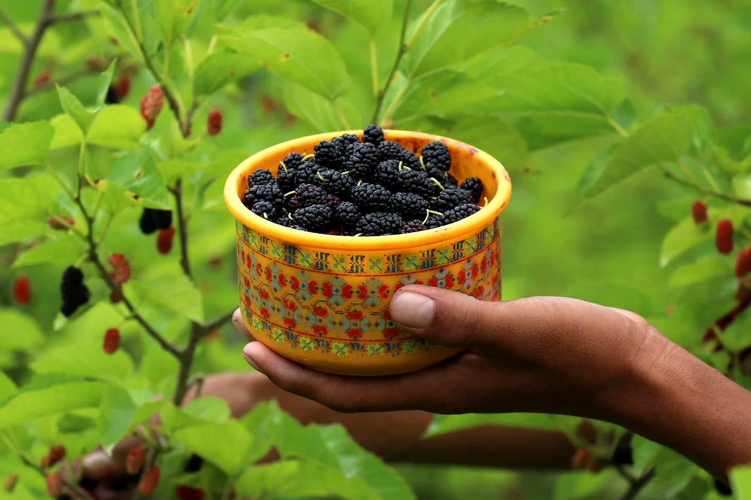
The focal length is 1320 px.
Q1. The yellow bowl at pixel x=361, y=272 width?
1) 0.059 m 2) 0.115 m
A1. 2) 0.115 m

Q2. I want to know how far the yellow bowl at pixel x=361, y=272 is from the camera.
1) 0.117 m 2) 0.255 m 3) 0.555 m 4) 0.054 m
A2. 3) 0.555 m

